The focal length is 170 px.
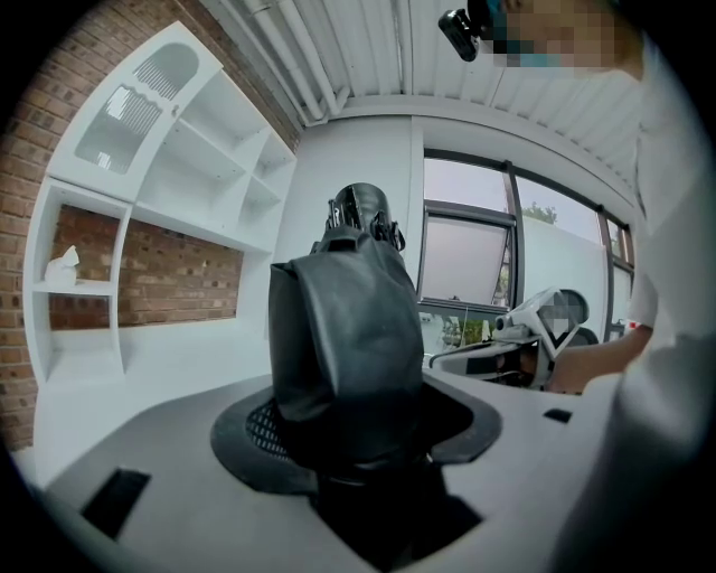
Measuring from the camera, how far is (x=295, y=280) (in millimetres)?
64

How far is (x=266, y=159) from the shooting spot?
2.897 feet

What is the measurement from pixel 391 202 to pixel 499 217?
3.404 ft

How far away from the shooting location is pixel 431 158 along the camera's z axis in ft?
4.519

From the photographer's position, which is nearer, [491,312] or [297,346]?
[297,346]

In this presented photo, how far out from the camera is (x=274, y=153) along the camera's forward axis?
32.87 inches

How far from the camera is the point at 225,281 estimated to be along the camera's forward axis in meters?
0.915

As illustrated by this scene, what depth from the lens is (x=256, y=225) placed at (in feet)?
3.021

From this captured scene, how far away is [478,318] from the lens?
1.180 meters

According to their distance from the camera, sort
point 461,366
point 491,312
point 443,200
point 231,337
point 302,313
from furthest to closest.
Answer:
point 443,200
point 491,312
point 231,337
point 461,366
point 302,313

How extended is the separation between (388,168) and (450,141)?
85.2 centimetres

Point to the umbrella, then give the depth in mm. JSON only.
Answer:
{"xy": [347, 336], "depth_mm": 63}

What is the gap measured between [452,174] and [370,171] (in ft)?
2.836

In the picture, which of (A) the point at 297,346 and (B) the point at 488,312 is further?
(B) the point at 488,312

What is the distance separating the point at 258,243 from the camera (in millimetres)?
792

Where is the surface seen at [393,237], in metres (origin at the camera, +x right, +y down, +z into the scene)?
(0.023, -0.032, 0.105)

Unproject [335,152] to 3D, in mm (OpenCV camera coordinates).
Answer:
(-196, -1182, 1236)

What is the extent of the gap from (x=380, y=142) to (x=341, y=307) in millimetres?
1670
